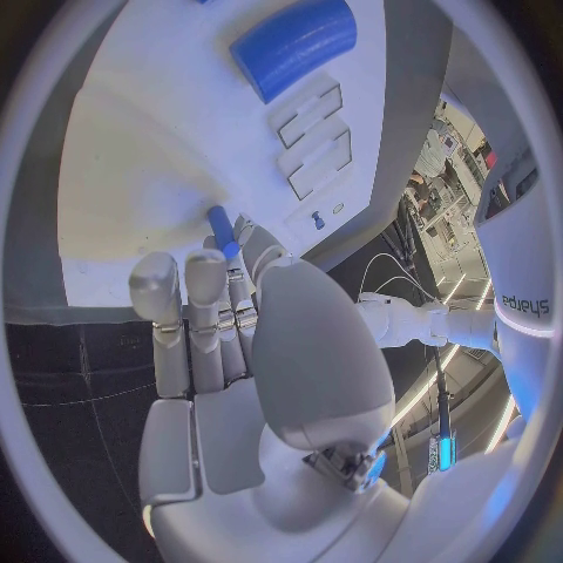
Which one is less deep in the scene, the small blue peg near (221, 231) or pixel (380, 164)?
Answer:
Looks like the small blue peg near (221, 231).
Figure out whether pixel (199, 187) or pixel (154, 175) is nearer the camera.
Answer:
Pixel (154, 175).
Which one is farther, camera-wise: pixel (408, 262) or pixel (343, 150)?
Answer:
Looks like pixel (408, 262).
Which is the closer of the two, pixel (372, 263) or pixel (225, 192)?
Answer:
That would be pixel (225, 192).
